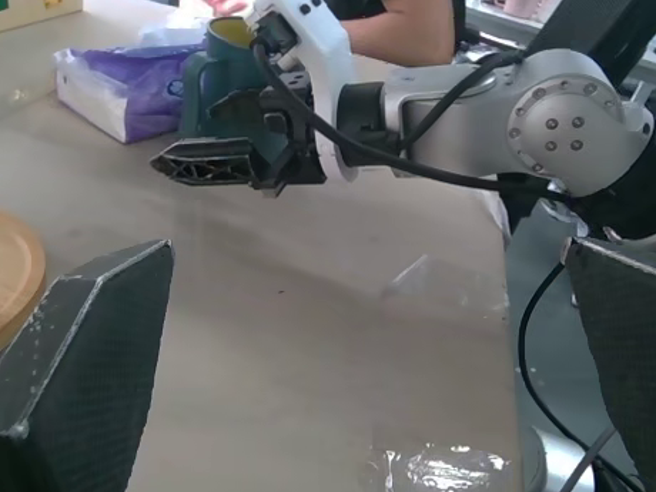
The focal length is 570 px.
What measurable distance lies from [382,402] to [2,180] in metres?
0.269

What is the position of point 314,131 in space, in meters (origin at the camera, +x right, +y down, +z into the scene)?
(-0.007, -0.061, 0.301)

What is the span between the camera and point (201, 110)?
37.6cm

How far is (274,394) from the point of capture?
0.851 feet

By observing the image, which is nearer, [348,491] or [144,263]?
[144,263]

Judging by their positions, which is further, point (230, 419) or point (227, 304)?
point (227, 304)

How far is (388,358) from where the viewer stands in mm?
293

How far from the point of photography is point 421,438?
0.258 meters

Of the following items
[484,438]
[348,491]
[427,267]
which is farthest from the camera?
[427,267]

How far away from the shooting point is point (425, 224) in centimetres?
40.4

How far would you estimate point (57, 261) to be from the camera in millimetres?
301

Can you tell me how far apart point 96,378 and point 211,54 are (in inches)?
12.72

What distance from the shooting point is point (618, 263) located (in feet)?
0.286

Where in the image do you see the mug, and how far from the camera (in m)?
[208, 73], 0.359 m

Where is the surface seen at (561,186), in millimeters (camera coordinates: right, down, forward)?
(120, -31, 290)

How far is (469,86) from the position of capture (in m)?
0.270

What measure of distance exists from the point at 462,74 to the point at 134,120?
0.798ft

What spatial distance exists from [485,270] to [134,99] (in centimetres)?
27.2
